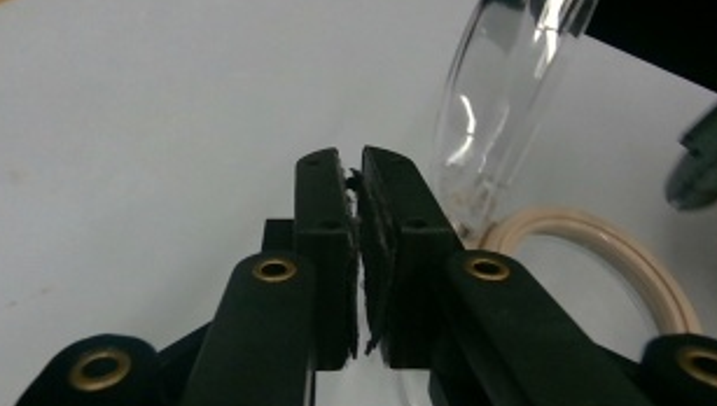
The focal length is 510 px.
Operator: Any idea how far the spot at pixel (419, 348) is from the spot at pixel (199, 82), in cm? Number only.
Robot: 28.6
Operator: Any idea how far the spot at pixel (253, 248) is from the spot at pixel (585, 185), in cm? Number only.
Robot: 24.0
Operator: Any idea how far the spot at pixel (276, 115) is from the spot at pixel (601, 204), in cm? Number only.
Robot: 22.8
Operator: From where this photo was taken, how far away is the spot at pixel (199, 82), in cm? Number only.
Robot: 32.8
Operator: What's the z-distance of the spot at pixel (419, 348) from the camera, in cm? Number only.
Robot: 8.9
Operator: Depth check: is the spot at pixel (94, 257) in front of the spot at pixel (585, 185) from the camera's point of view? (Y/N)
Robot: Y
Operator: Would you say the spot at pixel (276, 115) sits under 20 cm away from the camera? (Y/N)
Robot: N
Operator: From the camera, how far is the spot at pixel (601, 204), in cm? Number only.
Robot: 36.0
